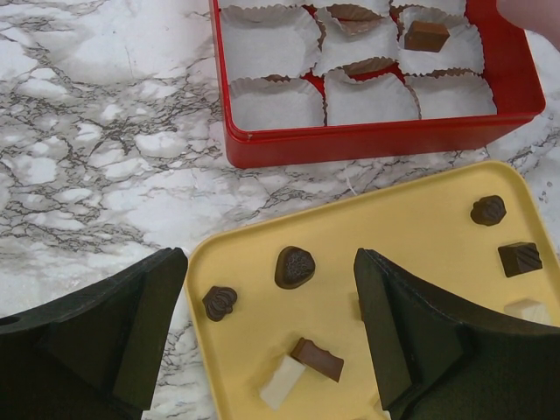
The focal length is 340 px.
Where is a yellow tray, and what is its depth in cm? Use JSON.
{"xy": [416, 222], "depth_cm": 29.4}
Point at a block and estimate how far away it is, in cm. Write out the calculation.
Position in the image: (429, 37)
Edge pixels: (406, 34), (446, 39)
Span in the image = √((446 - 406)² + (39 - 34)²) = 40 px
Physical span ≈ 3.8 cm
Distance from the camera = focal length × physical span / span in the image = 340 × 3.8 / 40 = 32.3 cm
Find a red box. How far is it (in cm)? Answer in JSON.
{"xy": [510, 73], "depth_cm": 29.1}
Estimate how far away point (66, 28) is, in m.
0.283
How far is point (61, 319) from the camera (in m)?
0.074
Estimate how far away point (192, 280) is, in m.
0.253
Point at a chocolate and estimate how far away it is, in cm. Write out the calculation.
Position in the image: (306, 352)
Edge pixels: (295, 346), (341, 370)
Span in the image = √((341 - 295)² + (370 - 346)²) = 52 px
Physical span ≈ 3.6 cm
Distance from the camera = focal length × physical span / span in the image = 340 × 3.6 / 52 = 23.5 cm
